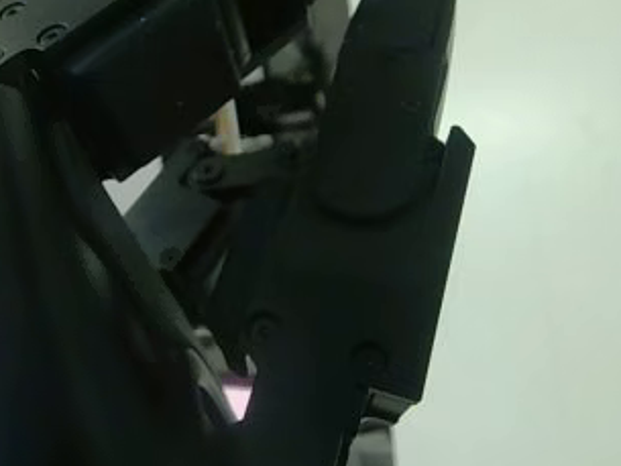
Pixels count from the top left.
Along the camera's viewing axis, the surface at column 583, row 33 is twenty-six centimetres out.
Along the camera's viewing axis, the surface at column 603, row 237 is twenty-eight centimetres out.
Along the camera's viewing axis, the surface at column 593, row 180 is twenty-eight centimetres out.
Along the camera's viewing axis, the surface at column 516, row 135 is thirty-three centimetres out.
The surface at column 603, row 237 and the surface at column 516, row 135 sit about eight centimetres from each other.
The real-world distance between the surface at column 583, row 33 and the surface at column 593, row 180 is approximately six centimetres.
